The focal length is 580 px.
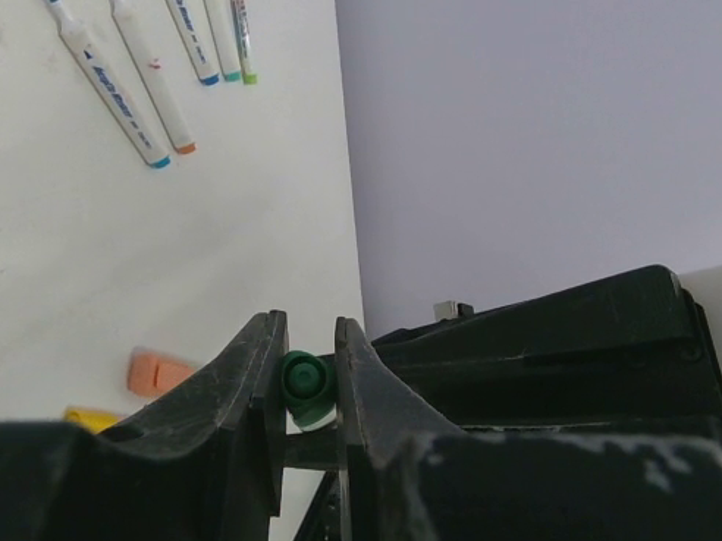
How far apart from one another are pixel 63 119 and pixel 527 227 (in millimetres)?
611

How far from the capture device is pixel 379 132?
767mm

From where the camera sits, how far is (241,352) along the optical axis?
111mm

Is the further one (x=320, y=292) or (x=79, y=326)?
(x=320, y=292)

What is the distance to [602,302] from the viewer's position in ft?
0.57

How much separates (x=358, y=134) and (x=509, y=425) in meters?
0.65

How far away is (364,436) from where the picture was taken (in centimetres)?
7.3

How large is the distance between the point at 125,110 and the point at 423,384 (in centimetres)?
22.4

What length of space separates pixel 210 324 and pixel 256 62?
22.0cm

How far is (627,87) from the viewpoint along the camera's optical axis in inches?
26.57

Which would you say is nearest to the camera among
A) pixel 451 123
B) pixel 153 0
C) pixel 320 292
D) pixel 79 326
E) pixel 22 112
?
pixel 22 112

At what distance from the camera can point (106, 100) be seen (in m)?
0.29

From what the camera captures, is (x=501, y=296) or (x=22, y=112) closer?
(x=22, y=112)

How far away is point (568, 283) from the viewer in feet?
2.52

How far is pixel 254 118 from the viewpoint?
463mm

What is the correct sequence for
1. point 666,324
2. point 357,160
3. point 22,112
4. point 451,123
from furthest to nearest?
point 357,160, point 451,123, point 22,112, point 666,324

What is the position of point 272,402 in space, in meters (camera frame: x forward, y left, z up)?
(0.104, 0.016, -0.024)

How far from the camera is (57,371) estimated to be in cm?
26.1

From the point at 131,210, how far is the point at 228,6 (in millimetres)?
190

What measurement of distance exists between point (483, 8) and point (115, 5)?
0.51m

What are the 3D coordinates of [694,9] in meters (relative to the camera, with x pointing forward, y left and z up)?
(0.634, -0.362, 0.284)

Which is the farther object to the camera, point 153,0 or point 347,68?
point 347,68

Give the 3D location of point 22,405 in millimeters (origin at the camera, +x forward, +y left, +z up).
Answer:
(242, 148, -59)
